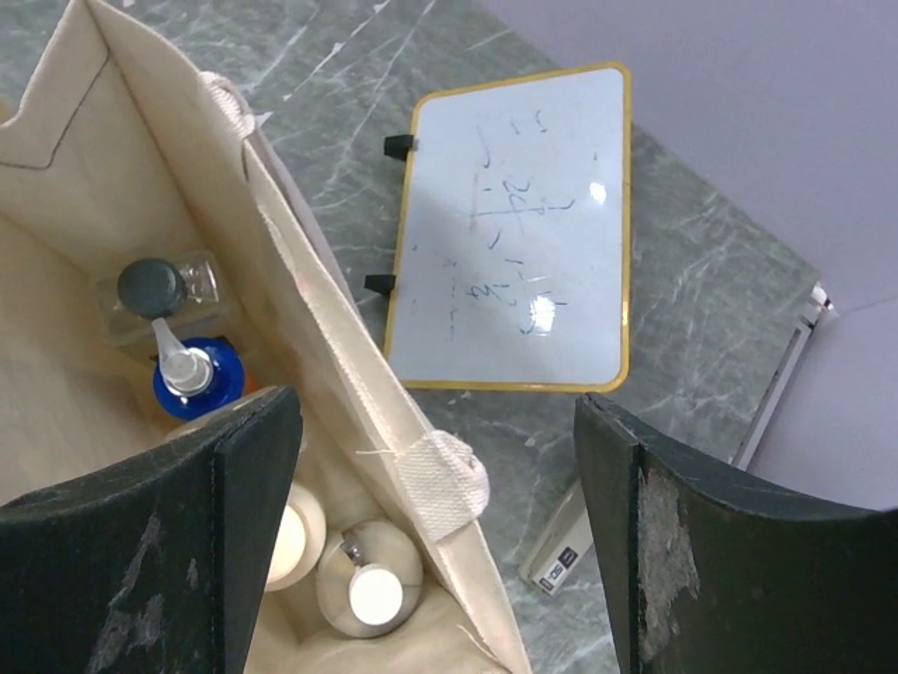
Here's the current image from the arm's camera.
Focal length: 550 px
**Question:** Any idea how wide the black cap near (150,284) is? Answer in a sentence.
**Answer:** The width of the black cap near (150,284) is 4 centimetres.

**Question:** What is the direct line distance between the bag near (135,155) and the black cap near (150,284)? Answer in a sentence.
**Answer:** Going straight from the bag near (135,155) to the black cap near (150,284) covers 7 centimetres.

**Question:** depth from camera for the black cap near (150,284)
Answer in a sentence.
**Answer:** The camera sees the black cap near (150,284) at a depth of 32 centimetres.

